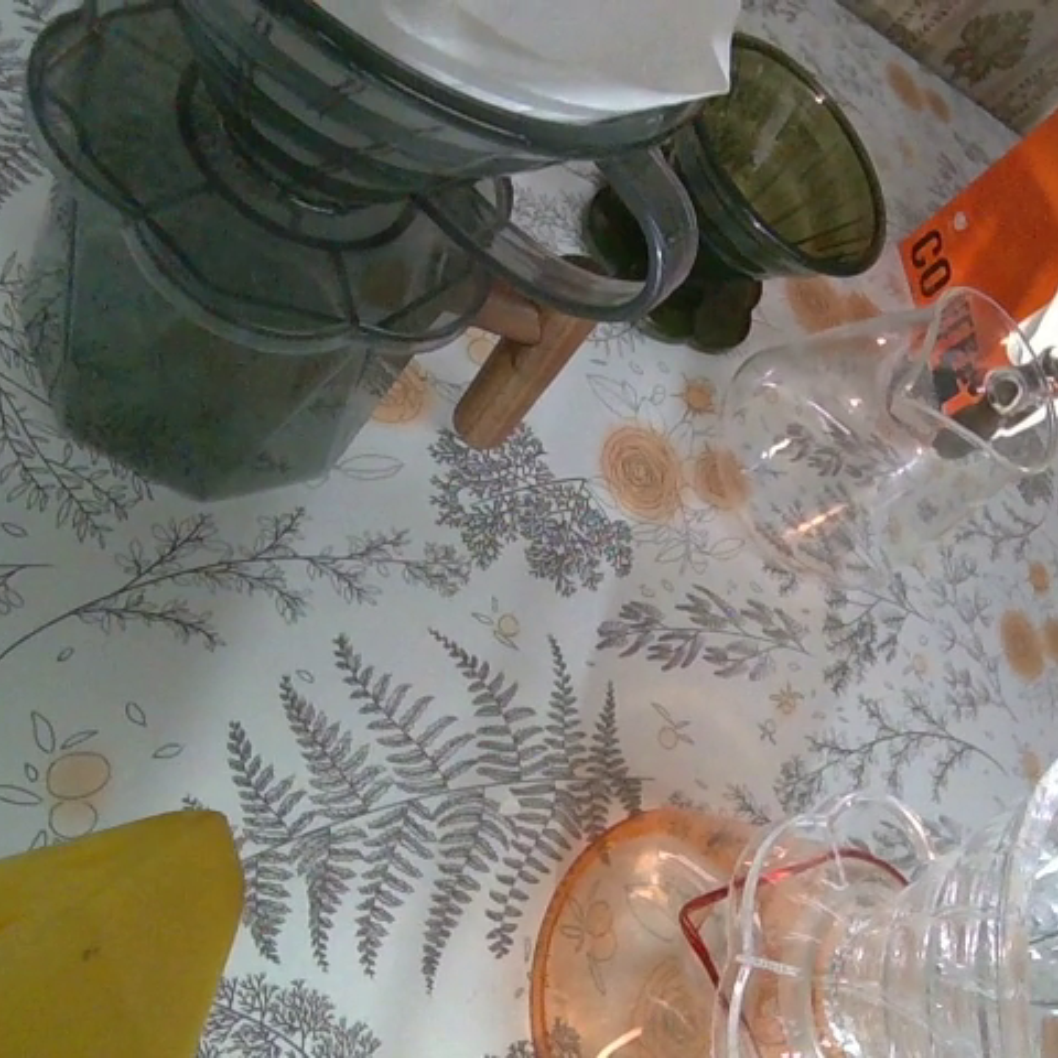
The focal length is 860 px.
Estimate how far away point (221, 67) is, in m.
0.131
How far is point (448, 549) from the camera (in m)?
0.283
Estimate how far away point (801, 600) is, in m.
0.377
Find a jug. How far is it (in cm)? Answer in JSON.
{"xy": [347, 126], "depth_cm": 12.7}
